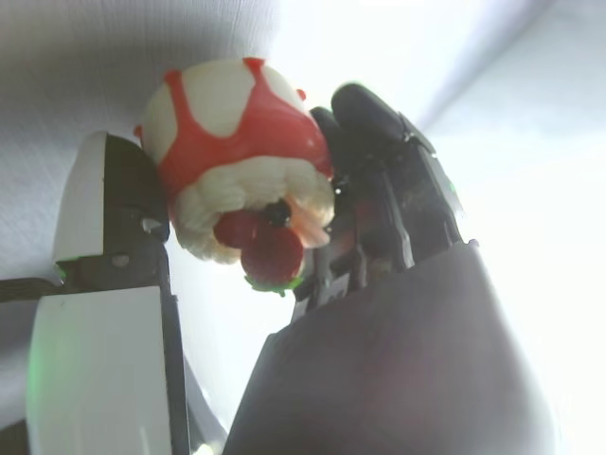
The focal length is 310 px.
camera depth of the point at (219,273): 19.7cm.
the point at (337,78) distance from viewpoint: 16.2cm.
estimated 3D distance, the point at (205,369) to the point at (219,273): 5.6cm.
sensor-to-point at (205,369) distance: 17.1cm.
